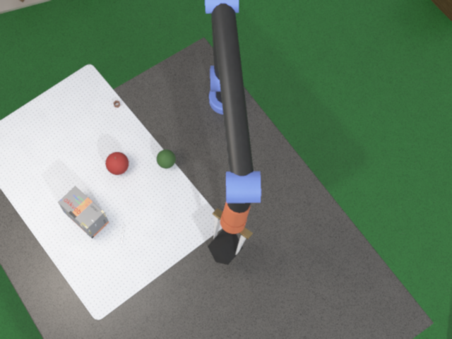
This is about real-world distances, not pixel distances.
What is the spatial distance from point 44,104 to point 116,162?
1.101 ft

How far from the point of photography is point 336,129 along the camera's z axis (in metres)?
3.153

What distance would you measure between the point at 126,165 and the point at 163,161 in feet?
0.352

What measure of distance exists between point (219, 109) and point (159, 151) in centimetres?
22.4

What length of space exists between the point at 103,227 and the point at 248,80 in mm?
1379

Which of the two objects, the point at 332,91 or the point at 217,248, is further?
the point at 332,91

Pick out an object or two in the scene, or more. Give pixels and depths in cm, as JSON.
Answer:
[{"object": "block", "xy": [224, 247], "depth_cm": 194.6}, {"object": "ball", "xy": [166, 159], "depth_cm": 211.1}]

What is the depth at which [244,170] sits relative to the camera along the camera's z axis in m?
1.734

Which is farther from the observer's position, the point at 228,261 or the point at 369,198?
the point at 369,198

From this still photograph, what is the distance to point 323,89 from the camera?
3.236 metres

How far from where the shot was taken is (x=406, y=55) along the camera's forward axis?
3.301 metres

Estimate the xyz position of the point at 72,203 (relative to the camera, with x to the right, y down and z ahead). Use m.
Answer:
(-0.425, 0.093, 2.031)

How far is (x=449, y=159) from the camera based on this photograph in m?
3.088

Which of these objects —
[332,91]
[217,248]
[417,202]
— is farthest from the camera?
[332,91]

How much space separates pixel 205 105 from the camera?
2.244 m

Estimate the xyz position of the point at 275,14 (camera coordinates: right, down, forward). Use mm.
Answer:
(228, -719, 3403)

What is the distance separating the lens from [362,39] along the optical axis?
3338mm

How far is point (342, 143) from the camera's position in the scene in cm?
312.7
